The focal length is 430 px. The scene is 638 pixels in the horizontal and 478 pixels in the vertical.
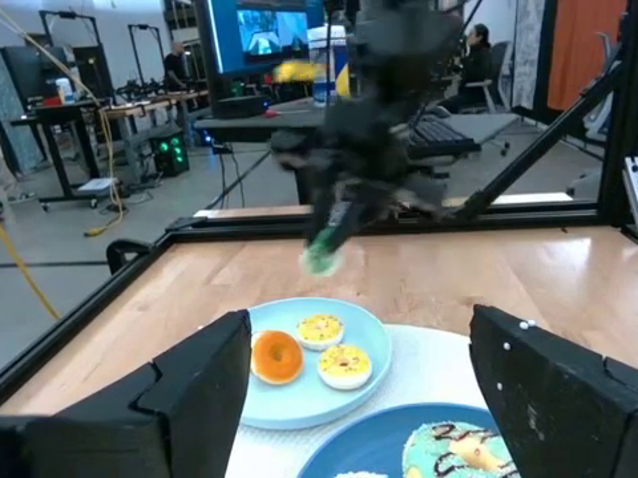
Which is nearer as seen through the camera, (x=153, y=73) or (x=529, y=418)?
(x=529, y=418)

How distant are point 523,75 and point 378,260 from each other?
527.9 cm

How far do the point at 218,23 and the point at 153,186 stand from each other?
3.663 meters

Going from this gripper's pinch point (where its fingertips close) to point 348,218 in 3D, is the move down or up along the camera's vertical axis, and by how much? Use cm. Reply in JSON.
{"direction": "up", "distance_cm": 4.0}

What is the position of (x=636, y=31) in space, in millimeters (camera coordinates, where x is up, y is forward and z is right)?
(278, 573, 423)

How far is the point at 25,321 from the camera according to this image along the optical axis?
2.208 metres

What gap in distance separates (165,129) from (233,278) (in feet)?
14.748

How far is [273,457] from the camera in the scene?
325 mm

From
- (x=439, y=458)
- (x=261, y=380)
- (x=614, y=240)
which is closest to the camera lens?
(x=439, y=458)

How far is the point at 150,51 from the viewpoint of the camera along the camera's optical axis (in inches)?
191.20

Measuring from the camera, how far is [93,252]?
2.967 meters

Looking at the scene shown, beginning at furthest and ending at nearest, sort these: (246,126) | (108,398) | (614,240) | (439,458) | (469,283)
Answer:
(246,126) → (614,240) → (469,283) → (439,458) → (108,398)

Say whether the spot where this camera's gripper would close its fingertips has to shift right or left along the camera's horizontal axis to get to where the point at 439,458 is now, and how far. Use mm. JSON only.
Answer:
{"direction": "right", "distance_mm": 61}

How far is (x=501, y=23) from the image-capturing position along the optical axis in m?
4.956

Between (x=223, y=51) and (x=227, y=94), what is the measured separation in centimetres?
11.7

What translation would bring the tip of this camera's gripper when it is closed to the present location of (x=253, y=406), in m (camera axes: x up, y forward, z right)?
(-0.127, 0.264, -0.067)

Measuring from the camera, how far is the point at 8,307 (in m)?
2.380

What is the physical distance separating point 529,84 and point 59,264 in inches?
197.89

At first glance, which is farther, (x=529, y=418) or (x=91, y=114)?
(x=91, y=114)

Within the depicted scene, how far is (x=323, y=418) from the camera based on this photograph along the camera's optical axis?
34.3 cm

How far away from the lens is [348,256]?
2.153ft

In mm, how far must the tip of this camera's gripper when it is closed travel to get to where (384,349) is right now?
317

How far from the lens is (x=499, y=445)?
270 millimetres

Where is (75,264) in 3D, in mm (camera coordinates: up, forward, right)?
(-171, 2802, -1604)

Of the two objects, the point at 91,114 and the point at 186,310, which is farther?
the point at 91,114

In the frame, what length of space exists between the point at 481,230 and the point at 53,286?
2642 millimetres

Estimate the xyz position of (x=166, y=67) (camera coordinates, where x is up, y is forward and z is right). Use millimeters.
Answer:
(1880, 4688, -1664)
